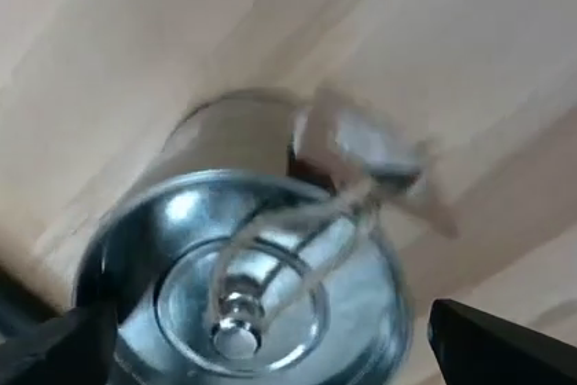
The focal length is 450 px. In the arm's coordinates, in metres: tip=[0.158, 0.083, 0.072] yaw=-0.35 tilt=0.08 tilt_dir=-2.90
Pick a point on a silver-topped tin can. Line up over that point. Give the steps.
Silver-topped tin can: at (245, 329)
Where the gripper would land: (275, 328)
Gap right in the image: about -0.007 m
Gap up in the image: about 0.006 m
Image right, in the arm's axes = (cos(yaw), sin(yaw)) = (cos(-0.35), sin(-0.35)) = (0.939, -0.343)
Image up, in the arm's axes = (-sin(yaw), cos(yaw)) = (0.343, 0.939)
Move = gap right * image right + gap up * image up = -0.007 * (0.939, -0.343) + 0.006 * (0.343, 0.939) = (-0.005, 0.008) m
Target = tip + move = (0.158, 0.083) + (-0.005, 0.008) = (0.153, 0.091) m
Length of the move = sqrt((-0.005)^2 + 0.008^2) = 0.009 m
Already lined up (within 0.02 m)? 0.009 < 0.02, so yes
